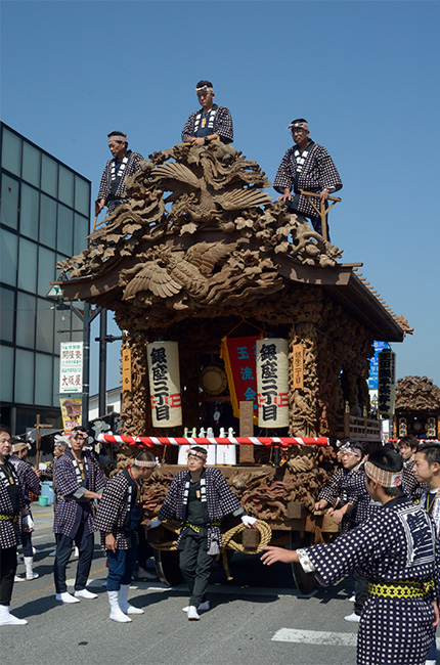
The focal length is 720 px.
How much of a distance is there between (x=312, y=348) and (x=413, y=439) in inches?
101

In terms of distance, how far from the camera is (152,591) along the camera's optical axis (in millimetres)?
9273

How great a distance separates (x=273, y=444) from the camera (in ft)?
29.9

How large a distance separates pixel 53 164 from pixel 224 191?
23379 mm

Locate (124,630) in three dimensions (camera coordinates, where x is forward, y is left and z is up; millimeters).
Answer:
(7242, 965, -3010)

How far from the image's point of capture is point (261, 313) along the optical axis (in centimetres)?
962

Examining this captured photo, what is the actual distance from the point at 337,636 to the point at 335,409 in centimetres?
397

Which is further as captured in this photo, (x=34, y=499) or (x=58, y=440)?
(x=34, y=499)

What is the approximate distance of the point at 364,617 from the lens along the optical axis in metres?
4.07

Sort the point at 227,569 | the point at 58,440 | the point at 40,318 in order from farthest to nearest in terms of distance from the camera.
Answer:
the point at 40,318 → the point at 58,440 → the point at 227,569

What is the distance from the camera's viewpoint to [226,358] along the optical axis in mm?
10898

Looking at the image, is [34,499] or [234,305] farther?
[34,499]

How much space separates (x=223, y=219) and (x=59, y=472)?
12.6 ft

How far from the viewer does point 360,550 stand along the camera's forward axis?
13.0 feet

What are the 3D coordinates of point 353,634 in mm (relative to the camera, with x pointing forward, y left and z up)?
(7086, -1318, -2985)

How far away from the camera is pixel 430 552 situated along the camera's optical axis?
4121 millimetres

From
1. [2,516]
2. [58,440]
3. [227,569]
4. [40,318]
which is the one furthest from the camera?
[40,318]

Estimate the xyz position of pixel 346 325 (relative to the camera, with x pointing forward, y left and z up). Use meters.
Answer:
(10.97, -1.93, 0.10)

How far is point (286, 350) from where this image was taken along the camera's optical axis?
958 centimetres

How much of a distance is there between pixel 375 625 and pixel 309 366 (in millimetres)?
5442

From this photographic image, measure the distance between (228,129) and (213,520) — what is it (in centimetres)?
573

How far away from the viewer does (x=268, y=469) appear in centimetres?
902

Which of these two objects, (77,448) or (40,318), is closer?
(77,448)
